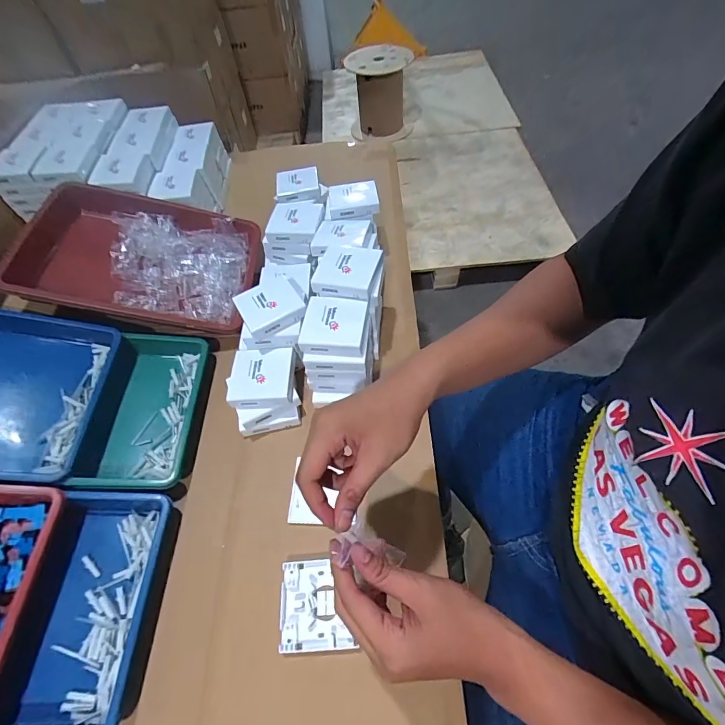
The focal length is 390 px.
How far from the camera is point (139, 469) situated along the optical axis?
52.5 centimetres

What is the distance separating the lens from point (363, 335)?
524 millimetres

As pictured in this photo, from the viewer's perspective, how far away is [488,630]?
0.956ft

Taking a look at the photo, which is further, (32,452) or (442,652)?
(32,452)

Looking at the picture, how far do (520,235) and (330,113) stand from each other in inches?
50.79

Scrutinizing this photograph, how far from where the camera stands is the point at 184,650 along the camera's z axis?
0.43 m

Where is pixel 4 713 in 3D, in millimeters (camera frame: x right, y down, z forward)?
(-346, 340, 378)

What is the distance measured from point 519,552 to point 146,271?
68.1 cm

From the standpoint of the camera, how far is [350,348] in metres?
0.51

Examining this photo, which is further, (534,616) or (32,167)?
(32,167)

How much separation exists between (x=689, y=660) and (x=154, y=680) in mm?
486

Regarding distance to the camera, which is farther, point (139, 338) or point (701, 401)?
point (139, 338)

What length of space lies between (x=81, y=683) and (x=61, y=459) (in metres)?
0.25

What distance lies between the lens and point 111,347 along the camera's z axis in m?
0.60

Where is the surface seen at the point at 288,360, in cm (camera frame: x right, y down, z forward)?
(-10.7, -0.3, 56.0)

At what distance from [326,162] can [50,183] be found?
0.60 m

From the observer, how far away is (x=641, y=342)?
317 mm

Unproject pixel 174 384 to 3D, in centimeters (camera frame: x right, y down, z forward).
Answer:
(-28.9, 3.4, 60.1)

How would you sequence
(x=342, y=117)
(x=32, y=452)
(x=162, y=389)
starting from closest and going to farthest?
(x=32, y=452), (x=162, y=389), (x=342, y=117)

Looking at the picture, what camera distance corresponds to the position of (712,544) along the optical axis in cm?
22.4

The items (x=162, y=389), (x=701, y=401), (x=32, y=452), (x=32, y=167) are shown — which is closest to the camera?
(x=701, y=401)

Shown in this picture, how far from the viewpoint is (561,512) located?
392 mm

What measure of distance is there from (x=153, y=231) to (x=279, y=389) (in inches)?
15.43
